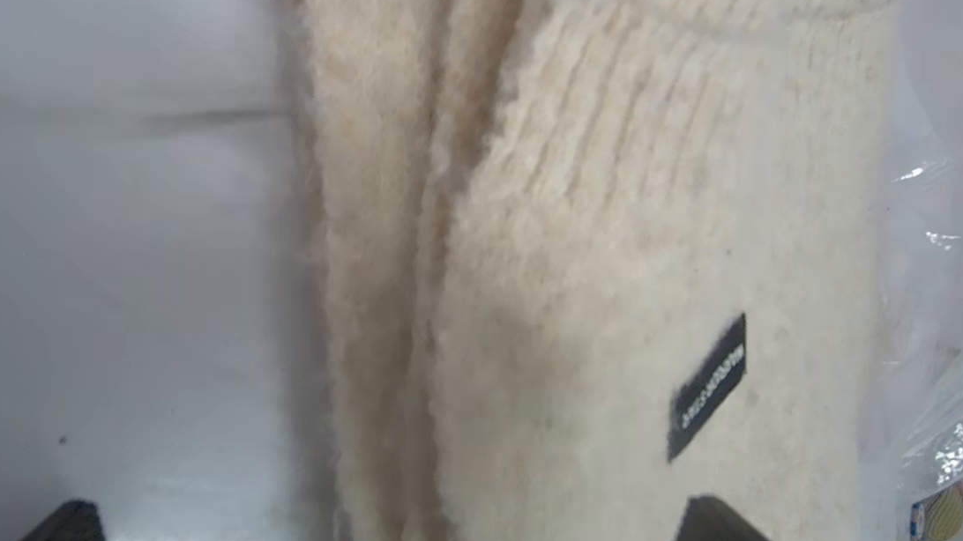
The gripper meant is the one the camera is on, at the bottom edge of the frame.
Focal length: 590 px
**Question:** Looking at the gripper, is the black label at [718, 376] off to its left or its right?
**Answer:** right

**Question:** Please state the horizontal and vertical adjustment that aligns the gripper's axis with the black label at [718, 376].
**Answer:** 9.1 centimetres right, 3.0 centimetres down.

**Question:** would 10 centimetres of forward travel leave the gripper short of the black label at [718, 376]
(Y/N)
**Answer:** N.

